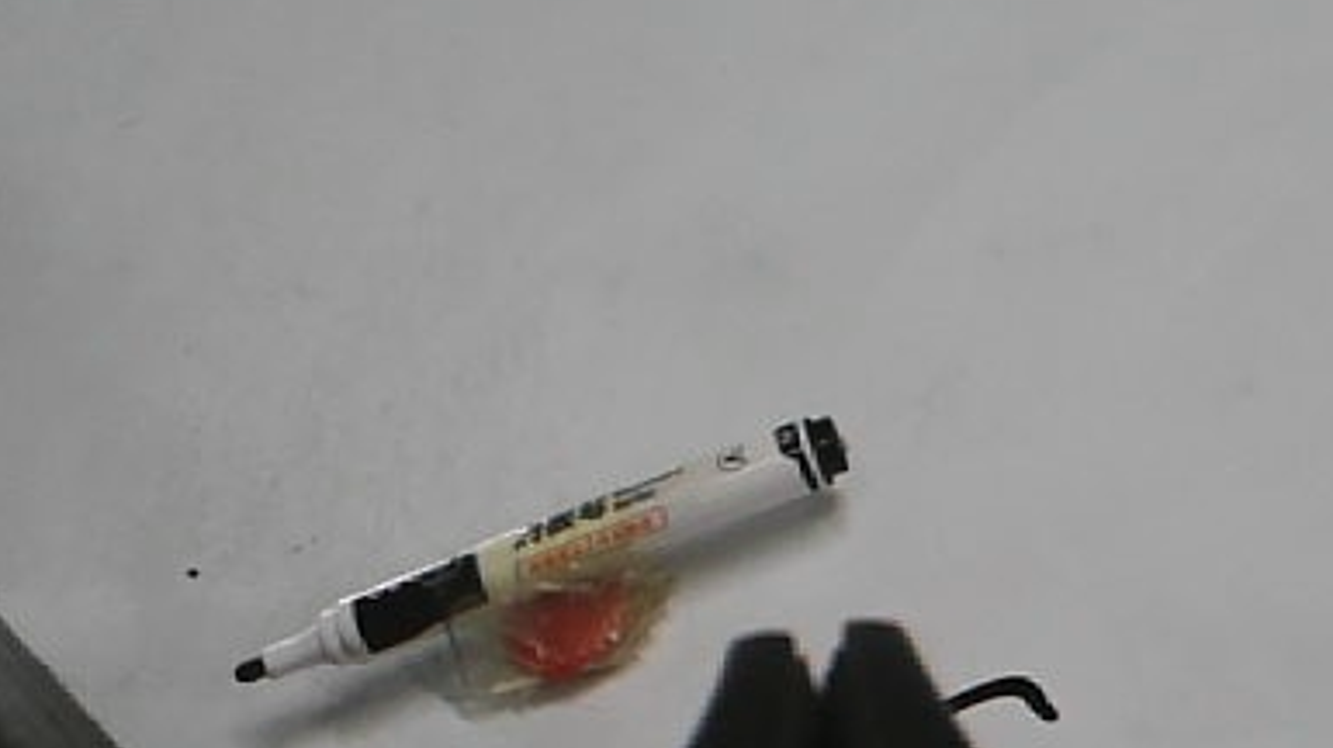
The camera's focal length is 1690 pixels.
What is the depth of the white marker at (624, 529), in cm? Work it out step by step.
Actual size ≈ 14.6 cm
Opposite edges: (241, 679), (841, 445)
Apparent size = √((841 - 241)² + (679 - 445)²) = 644 px
Distance from the camera = focal length · actual size / apparent size = 1690 · 14.6 / 644 = 38.3 cm
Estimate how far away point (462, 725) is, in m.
0.366
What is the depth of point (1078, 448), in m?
0.359
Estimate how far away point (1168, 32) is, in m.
0.428
